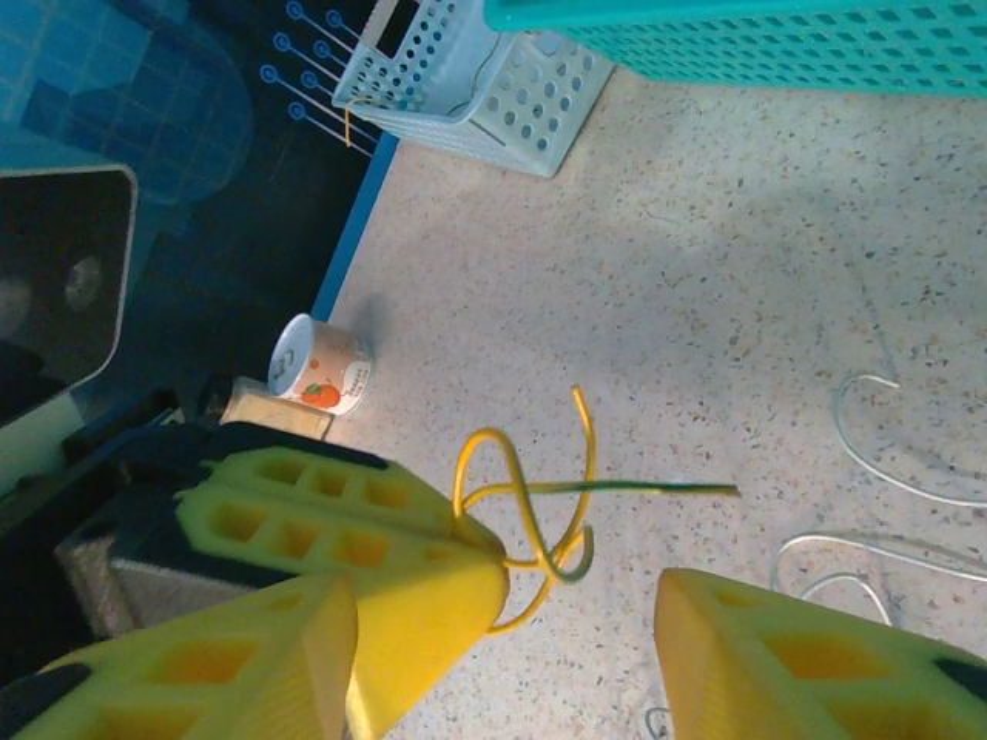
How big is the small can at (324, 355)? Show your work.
Real span: about 6.8 cm
Endpoints: (308, 405), (334, 327)
Span in pixels = sqrt((334 - 308)^2 + (405 - 327)^2) = 82 px
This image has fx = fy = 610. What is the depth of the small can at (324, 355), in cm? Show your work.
Distance from the camera = focal length * real span / span in pixels = 610 * 6.8 / 82 = 50.6 cm
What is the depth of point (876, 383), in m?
0.224
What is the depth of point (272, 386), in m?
0.518
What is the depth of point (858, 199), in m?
0.251
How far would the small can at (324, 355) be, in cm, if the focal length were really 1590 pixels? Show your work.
Distance from the camera = focal length * real span / span in pixels = 1590 * 6.8 / 82 = 131.9 cm
